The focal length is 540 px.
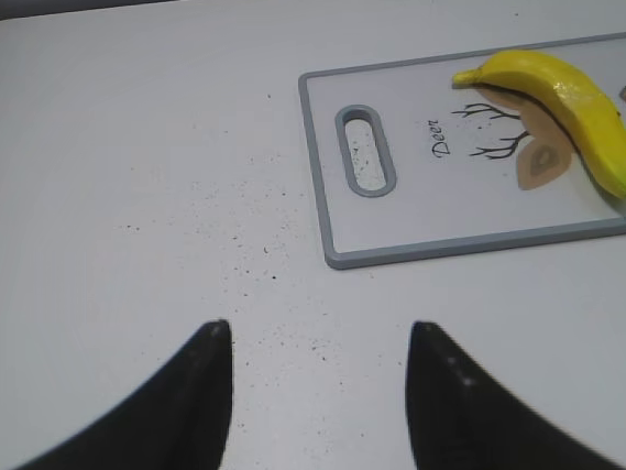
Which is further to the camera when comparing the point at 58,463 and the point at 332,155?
the point at 332,155

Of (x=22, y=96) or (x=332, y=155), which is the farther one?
(x=22, y=96)

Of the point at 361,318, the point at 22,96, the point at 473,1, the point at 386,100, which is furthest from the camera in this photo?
the point at 473,1

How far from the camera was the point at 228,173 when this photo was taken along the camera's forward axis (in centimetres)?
46.2

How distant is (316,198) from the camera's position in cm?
43.9

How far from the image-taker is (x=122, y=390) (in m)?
0.35

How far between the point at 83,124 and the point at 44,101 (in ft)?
0.20

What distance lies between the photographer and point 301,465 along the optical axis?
1.054 ft

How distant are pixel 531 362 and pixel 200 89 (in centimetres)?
38.2

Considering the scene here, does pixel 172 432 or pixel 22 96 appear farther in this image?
pixel 22 96

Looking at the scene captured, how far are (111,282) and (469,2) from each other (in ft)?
1.54

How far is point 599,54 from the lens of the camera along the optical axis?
0.51m

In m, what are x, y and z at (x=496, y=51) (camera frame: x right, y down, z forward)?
(0.181, -0.181, 0.530)

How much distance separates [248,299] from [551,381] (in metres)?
0.20

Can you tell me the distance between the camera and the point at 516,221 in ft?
1.34

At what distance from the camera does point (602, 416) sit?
0.33 metres

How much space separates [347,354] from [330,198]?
13.3 cm

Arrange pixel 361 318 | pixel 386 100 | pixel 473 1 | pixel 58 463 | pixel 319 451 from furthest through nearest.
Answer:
pixel 473 1 > pixel 386 100 > pixel 361 318 > pixel 319 451 > pixel 58 463

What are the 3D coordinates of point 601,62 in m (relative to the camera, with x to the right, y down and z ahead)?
(0.269, -0.162, 0.506)

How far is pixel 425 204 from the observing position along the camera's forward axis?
1.392 ft

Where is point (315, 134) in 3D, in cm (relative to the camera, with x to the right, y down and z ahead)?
(0.2, -9.0, 48.0)

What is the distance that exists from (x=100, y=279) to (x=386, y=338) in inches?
8.49

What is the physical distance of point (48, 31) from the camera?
23.96 inches
